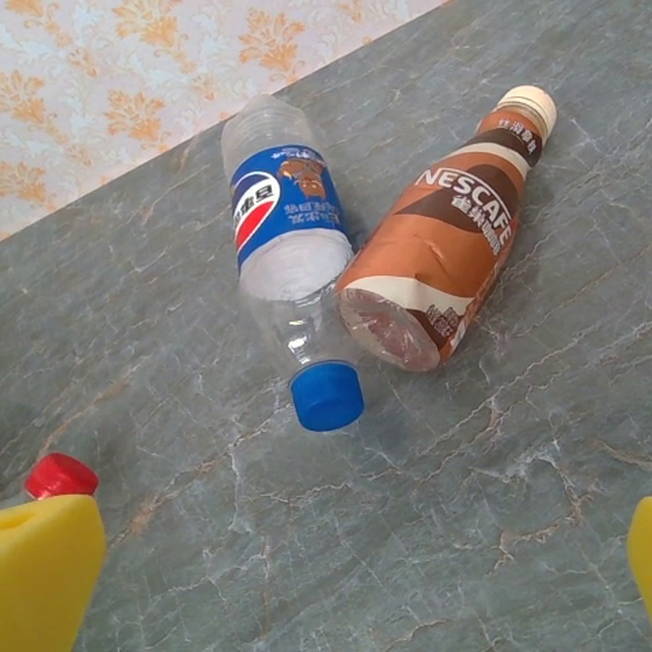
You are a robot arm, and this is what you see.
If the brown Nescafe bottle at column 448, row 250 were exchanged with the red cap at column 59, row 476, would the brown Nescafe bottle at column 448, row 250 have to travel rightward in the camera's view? no
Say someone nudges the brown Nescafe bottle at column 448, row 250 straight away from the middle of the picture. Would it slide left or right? right
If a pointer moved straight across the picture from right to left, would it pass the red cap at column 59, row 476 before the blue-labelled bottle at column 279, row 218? no
